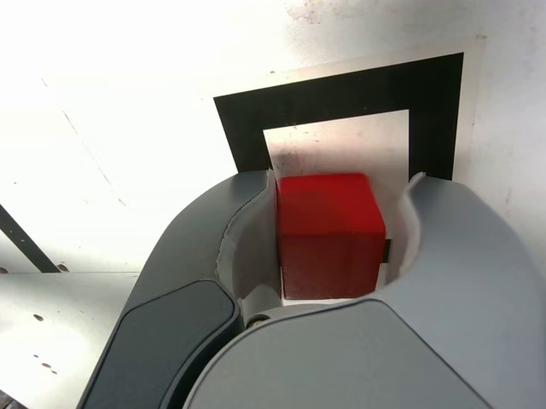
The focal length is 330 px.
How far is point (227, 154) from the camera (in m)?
0.162
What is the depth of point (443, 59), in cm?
12.0
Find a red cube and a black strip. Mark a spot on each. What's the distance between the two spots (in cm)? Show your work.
Red cube: pixel (330, 221), depth ≈ 12.8 cm
Black strip: pixel (20, 242), depth ≈ 24.1 cm
Offset across the image ≈ 20.7 cm
Depth offset = 24.1 - 12.8 = 11.3 cm
Straight-line distance = sqrt(offset across the image^2 + depth offset^2) = sqrt(20.7^2 + 11.3^2) = 23.6 cm
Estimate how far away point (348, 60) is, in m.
0.126
